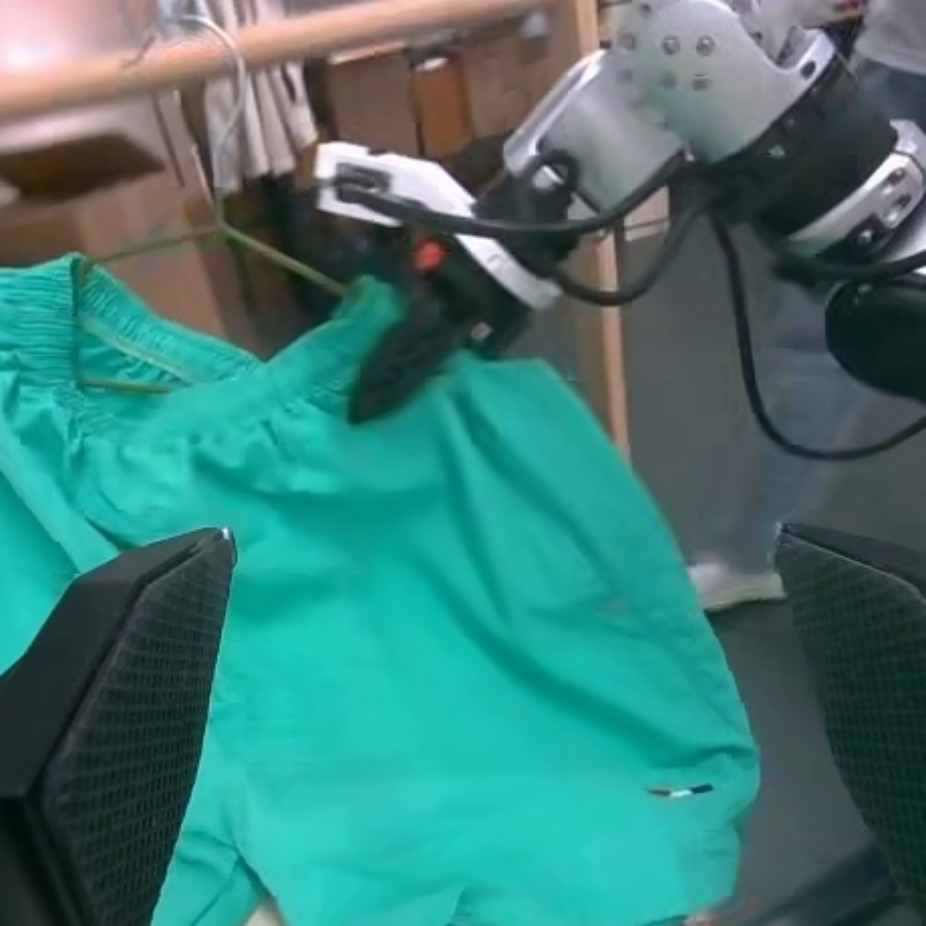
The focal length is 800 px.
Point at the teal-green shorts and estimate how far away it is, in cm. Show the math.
Position in the image: (472, 677)
Opposite edges: (263, 895), (308, 335)
Span in the image = √((308 - 263)² + (895 - 335)²) = 562 px
Real span ≈ 23.0 cm
Depth = focal length × real span / span in the image = 800 × 23.0 / 562 = 32.7 cm
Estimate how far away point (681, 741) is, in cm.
33.4
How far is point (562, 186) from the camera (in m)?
0.314
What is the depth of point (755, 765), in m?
0.334
